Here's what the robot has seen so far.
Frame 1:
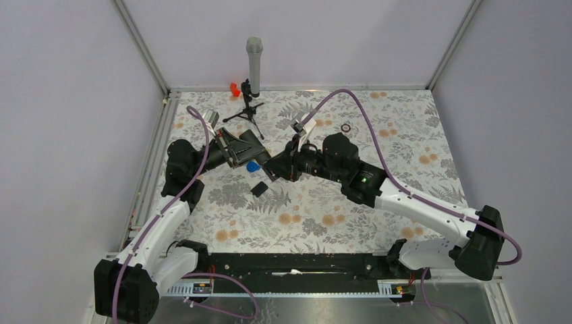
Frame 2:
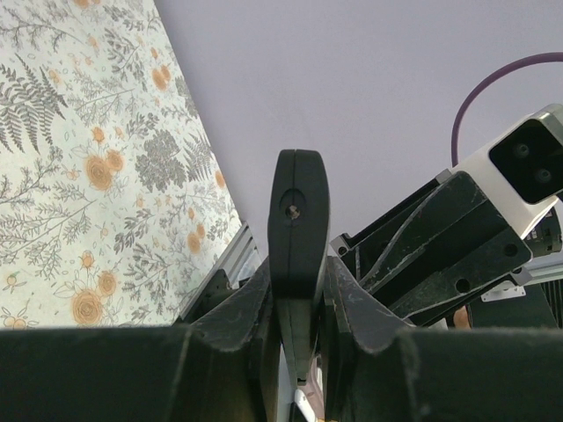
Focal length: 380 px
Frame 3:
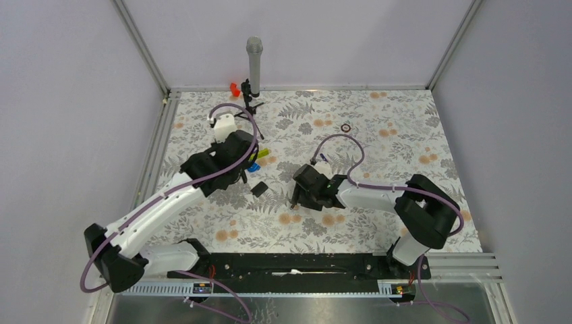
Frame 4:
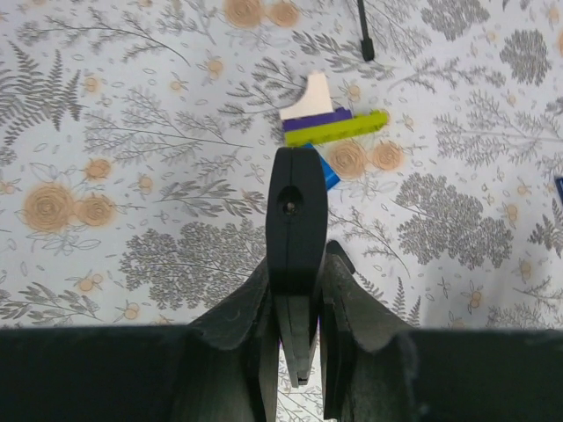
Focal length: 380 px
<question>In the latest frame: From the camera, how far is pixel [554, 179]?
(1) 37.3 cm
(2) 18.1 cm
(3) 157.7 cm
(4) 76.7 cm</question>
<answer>1</answer>
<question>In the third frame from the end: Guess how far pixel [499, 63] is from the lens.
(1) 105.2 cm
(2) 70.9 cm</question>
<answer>2</answer>
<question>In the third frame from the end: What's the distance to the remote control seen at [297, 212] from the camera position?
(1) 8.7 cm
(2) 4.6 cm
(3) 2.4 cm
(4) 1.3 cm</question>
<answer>1</answer>
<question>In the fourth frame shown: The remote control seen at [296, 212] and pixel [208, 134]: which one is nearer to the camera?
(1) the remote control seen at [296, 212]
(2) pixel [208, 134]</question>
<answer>1</answer>
